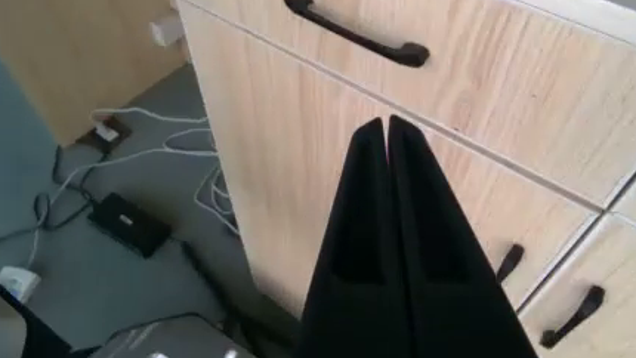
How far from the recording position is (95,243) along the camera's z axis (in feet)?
4.135

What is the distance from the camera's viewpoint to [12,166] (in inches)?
54.86

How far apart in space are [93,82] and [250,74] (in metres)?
1.082

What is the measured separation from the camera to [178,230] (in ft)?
4.057

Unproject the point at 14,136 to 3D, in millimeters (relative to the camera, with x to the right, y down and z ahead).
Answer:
(-846, -119, 1396)

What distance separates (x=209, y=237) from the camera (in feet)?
3.995

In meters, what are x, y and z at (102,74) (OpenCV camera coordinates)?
(-0.601, -0.293, 1.382)

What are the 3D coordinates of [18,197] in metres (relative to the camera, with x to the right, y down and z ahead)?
(-0.800, 0.048, 1.347)

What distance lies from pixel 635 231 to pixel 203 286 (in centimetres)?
103.3

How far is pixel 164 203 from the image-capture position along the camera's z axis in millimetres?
1279

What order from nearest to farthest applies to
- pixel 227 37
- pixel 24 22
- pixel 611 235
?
pixel 611 235, pixel 227 37, pixel 24 22

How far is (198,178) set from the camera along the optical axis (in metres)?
1.303

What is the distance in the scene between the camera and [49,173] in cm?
137.4

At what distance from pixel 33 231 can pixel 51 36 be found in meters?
0.500

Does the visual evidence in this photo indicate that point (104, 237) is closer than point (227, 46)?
No

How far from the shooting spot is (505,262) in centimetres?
34.8

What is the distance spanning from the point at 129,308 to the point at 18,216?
1.417ft

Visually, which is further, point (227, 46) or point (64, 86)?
point (64, 86)

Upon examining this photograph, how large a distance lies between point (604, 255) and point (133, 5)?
137.0 centimetres

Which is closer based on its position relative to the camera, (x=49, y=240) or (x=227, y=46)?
(x=227, y=46)

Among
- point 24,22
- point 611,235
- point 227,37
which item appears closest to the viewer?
point 611,235

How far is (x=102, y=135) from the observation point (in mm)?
1396

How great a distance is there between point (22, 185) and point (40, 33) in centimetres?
43.0
